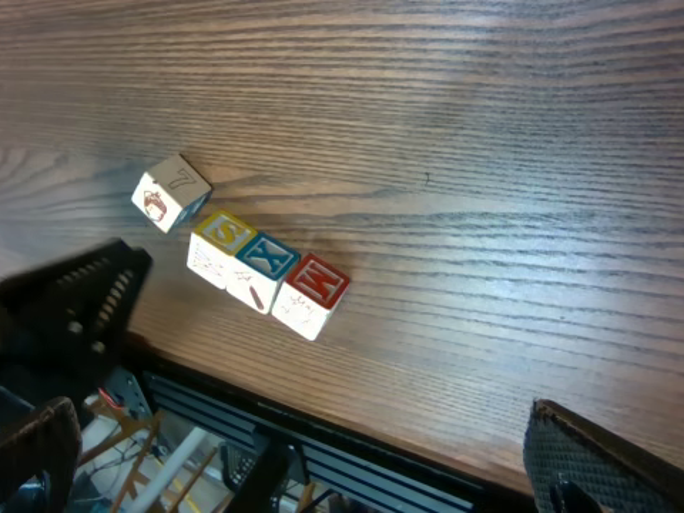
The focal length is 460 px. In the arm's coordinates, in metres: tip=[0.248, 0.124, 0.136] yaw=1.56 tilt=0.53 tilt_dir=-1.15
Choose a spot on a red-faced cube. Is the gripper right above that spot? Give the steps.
Red-faced cube: pixel (314, 285)
Where the gripper would land: (462, 158)
Error right in the picture ≈ -0.059 m
Error up in the picture ≈ -0.082 m
Picture right, in the arm's axes = (cos(yaw), sin(yaw)) = (cos(1.56), sin(1.56)) = (0.011, 1.000)
Picture up, in the arm's axes = (-sin(yaw), cos(yaw)) = (-1.000, 0.011)
Move = error right × picture right + error up × picture up = -0.059 × (0.011, 1.000) + (-0.082) × (-1.000, 0.011) = (0.081, -0.060) m
Target = tip + move = (0.248, 0.124) + (0.081, -0.060) = (0.329, 0.064) m
Distance to move = √(0.081² + (-0.060)²) = 0.101 m
Lined up (within 0.02 m)? 0.101 ≥ 0.02, so no
